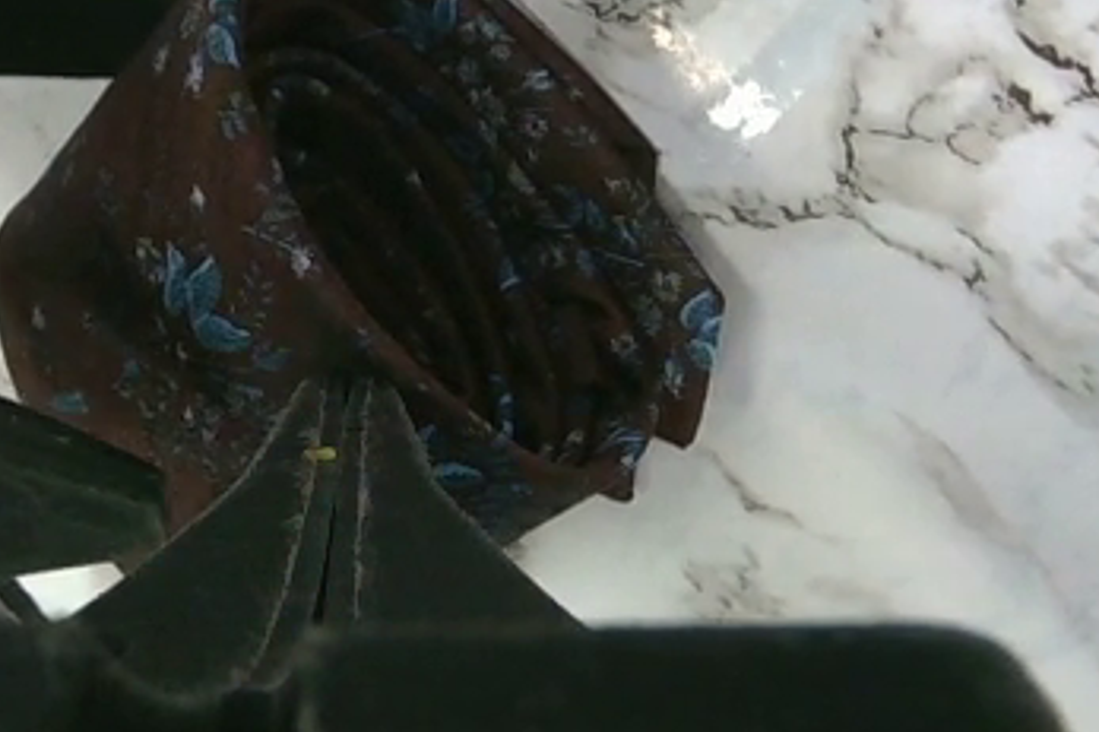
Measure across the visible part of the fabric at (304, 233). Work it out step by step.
Physical size ~ 8.6 cm
Opposite edges: (116, 82), (628, 492)
Size in pixels = sqrt((628 - 116)**2 + (492 - 82)**2) = 656 px
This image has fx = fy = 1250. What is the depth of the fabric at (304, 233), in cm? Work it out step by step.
Depth = focal length * physical size / size in pixels = 1250 * 8.6 / 656 = 16.4 cm
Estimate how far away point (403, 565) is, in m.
0.089
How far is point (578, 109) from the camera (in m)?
0.181
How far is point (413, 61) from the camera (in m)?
0.185
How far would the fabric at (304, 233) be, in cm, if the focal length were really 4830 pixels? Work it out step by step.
Depth = focal length * physical size / size in pixels = 4830 * 8.6 / 656 = 63.3 cm
